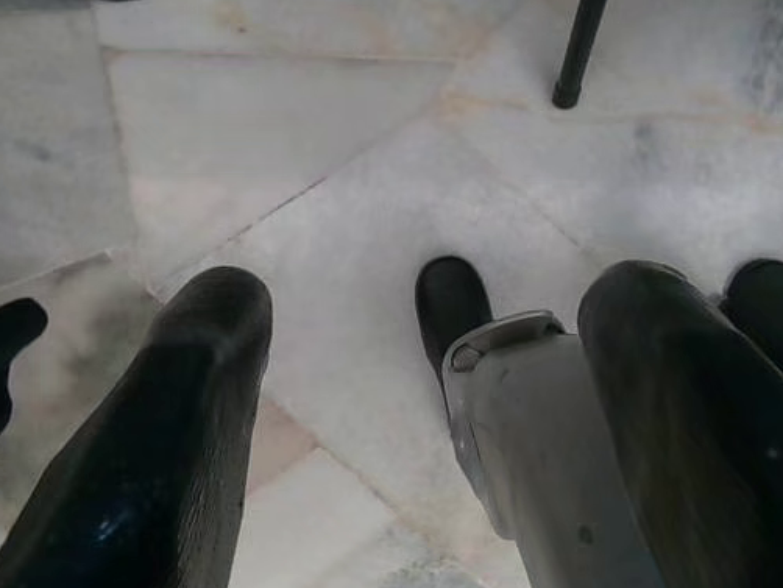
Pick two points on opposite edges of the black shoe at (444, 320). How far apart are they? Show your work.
Real size: about 6.8 cm
Endpoints: (419, 327), (490, 309)
Size in pixels = sqrt((490 - 419)^2 + (327 - 309)^2) = 73 px
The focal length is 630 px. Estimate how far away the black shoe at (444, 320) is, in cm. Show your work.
Distance = focal length * real size / size in pixels = 630 * 6.8 / 73 = 58.7 cm
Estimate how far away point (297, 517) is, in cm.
62.7
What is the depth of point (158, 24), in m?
0.581
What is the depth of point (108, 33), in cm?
58.4
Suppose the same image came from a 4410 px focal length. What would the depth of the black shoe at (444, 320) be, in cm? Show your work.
Distance = focal length * real size / size in pixels = 4410 * 6.8 / 73 = 410.8 cm
